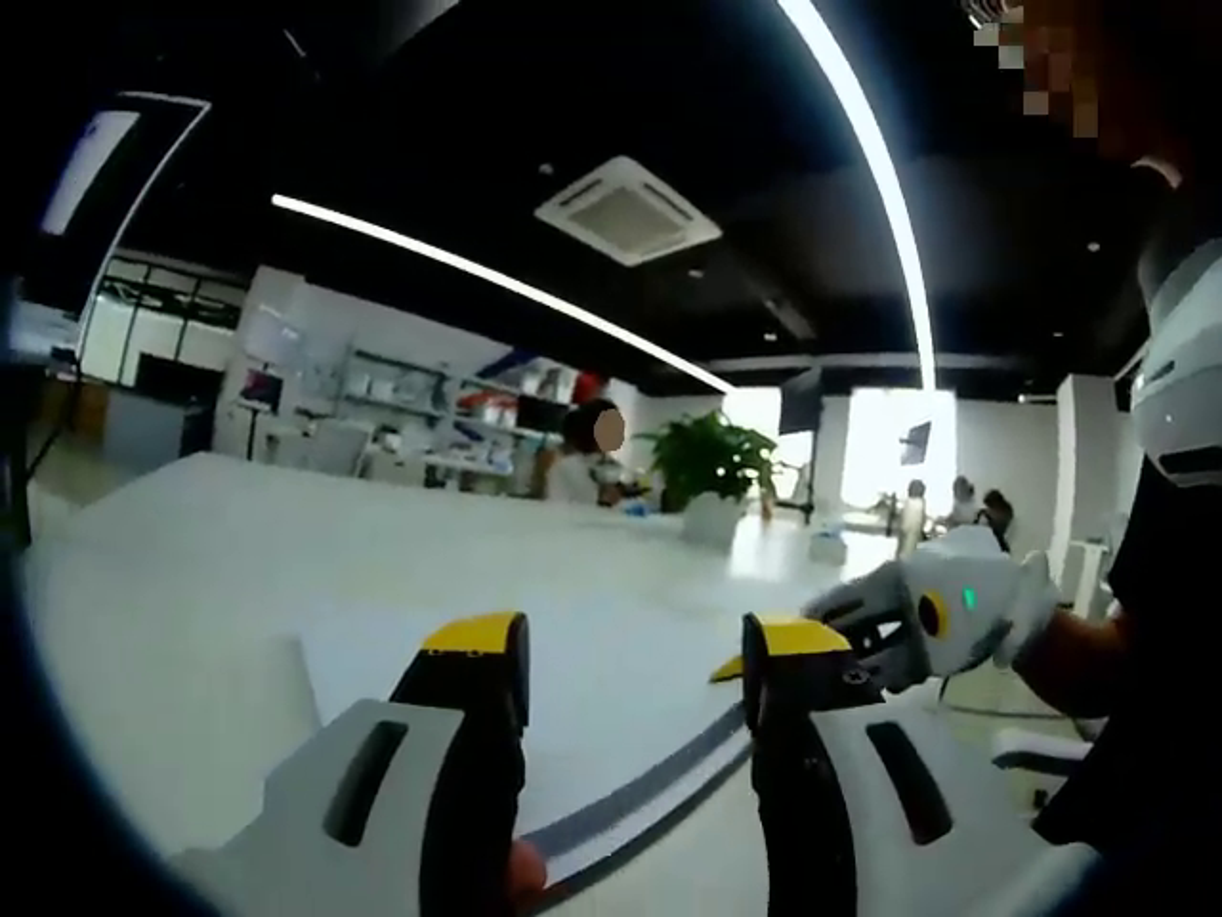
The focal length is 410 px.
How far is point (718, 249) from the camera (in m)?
2.99
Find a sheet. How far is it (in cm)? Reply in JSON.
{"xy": [631, 793], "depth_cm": 11.7}
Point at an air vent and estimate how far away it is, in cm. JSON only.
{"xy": [627, 209], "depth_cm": 223.9}
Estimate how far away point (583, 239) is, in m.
2.66
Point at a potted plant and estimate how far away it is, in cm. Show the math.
Pixel: (713, 459)
Endpoints: (700, 418), (735, 525)
Span in the image = √((735 - 700)² + (525 - 418)²) = 113 px
Actual span ≈ 26.7 cm
Depth = focal length × actual span / span in the image = 410 × 26.7 / 113 = 96.9 cm
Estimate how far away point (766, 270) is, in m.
3.19
